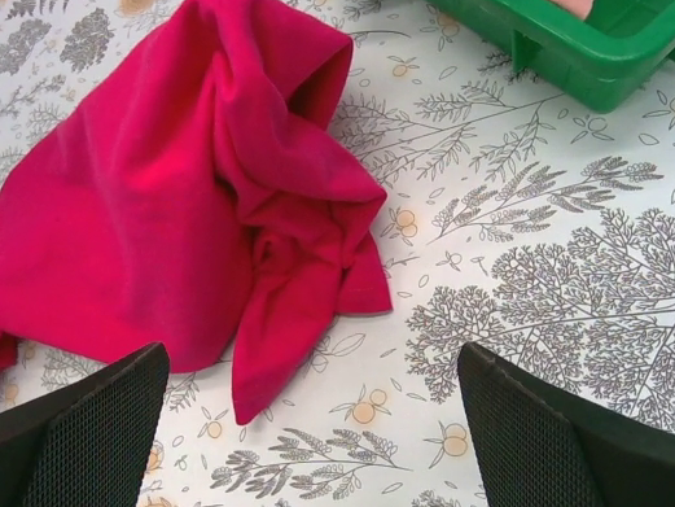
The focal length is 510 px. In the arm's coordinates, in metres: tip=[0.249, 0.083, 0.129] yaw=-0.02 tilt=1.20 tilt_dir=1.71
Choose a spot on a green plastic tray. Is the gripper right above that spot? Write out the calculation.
Green plastic tray: pixel (631, 44)
Where the gripper would land: (404, 393)
Error right in the picture ≈ 0.111 m
Error up in the picture ≈ 0.123 m
Picture right, in the arm's axes = (cos(yaw), sin(yaw)) = (cos(-0.02), sin(-0.02)) = (1.000, -0.020)
Picture up, in the arm's axes = (-sin(yaw), cos(yaw)) = (0.020, 1.000)
Move = error right × picture right + error up × picture up = 0.111 × (1.000, -0.020) + 0.123 × (0.020, 1.000) = (0.113, 0.121) m
Target = tip + move = (0.249, 0.083) + (0.113, 0.121) = (0.362, 0.204) m
Length of the move = √(0.113² + 0.121²) = 0.166 m
Lined up (within 0.02 m)? 0.166 ≥ 0.02, so no
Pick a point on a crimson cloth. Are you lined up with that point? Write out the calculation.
Crimson cloth: pixel (191, 213)
Where the gripper would land: (404, 393)
Error right in the picture ≈ -0.068 m
Error up in the picture ≈ 0.070 m
Picture right, in the arm's axes = (cos(yaw), sin(yaw)) = (cos(-0.02), sin(-0.02)) = (1.000, -0.020)
Picture up, in the arm's axes = (-sin(yaw), cos(yaw)) = (0.020, 1.000)
Move = error right × picture right + error up × picture up = -0.068 × (1.000, -0.020) + 0.070 × (0.020, 1.000) = (-0.067, 0.071) m
Target = tip + move = (0.249, 0.083) + (-0.067, 0.071) = (0.182, 0.154) m
Length of the move = √((-0.067)² + 0.071²) = 0.098 m
Lined up (within 0.02 m)? 0.098 ≥ 0.02, so no
